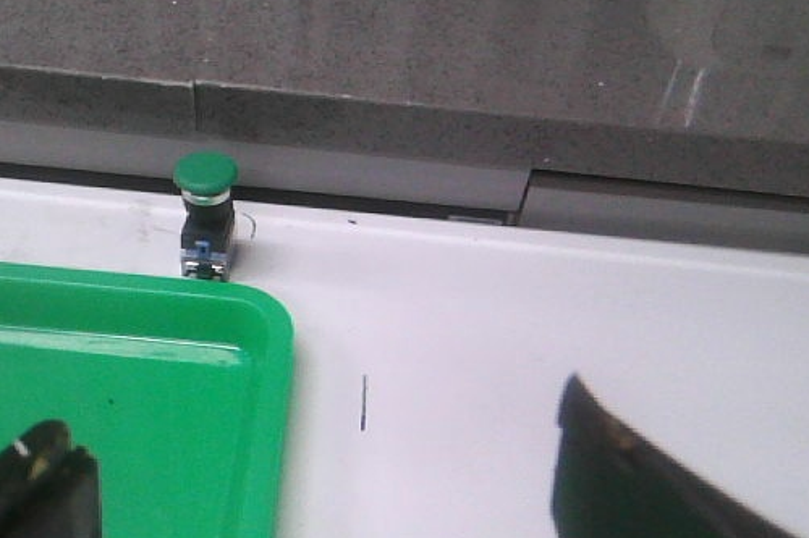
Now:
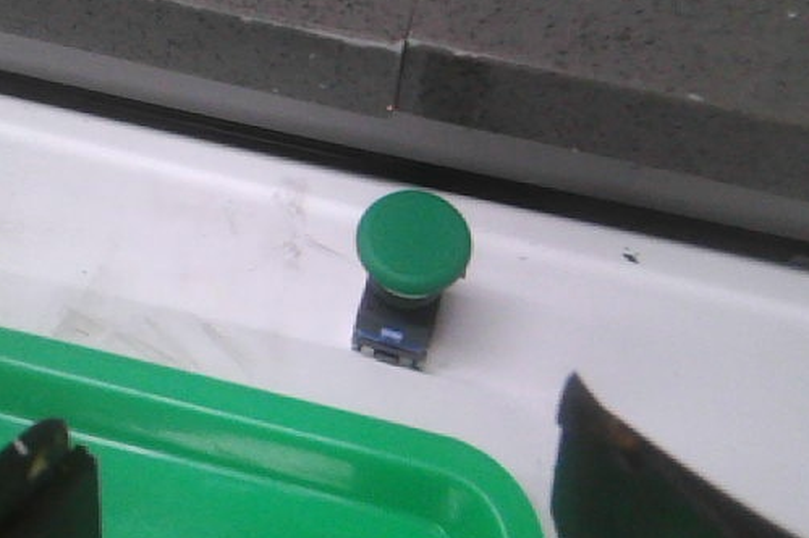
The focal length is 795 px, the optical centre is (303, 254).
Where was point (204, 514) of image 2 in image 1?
[89, 358]
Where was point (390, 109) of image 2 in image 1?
[194, 130]
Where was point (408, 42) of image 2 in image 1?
[195, 82]
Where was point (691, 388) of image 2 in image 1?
[391, 276]
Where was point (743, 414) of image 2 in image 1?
[421, 285]
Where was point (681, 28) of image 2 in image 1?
[340, 71]
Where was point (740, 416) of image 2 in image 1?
[420, 286]
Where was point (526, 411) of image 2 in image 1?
[293, 293]
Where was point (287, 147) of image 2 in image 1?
[137, 183]
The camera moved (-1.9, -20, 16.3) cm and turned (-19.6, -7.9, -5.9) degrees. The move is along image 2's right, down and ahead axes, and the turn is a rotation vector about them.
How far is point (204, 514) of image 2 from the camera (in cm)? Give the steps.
Same point in image 1: (89, 358)
Lens distortion: small
Corrected for the turn = (89, 358) rotated by (19.6, 7.9, 5.9) degrees = (206, 67)
Shift in y = 67 - 514 = -447 px
Pixels from centre = 67 - 254 = -187 px
Depth = (focal length × move down - pixels from centre × move ahead) / shift = (795 × (-20) - (-187) × 16.3) / (-447) = (-15900 - (-3048.1)) / (-447) = -12851.9 / (-447) = 28.8 cm
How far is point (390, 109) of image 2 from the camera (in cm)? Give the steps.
Same point in image 1: (194, 130)
Lens distortion: small
Corrected for the turn = (194, 130) rotated by (19.6, 7.9, 5.9) degrees = (329, -181)
Shift in y = -181 - 109 = -290 px
Pixels from centre = -181 - 254 = -435 px
Depth = (focal length × move down - pixels from centre × move ahead) / shift = (795 × (-20) - (-435) × 16.3) / (-290) = (-15900 - (-7090.5)) / (-290) = -8809.5 / (-290) = 30.4 cm
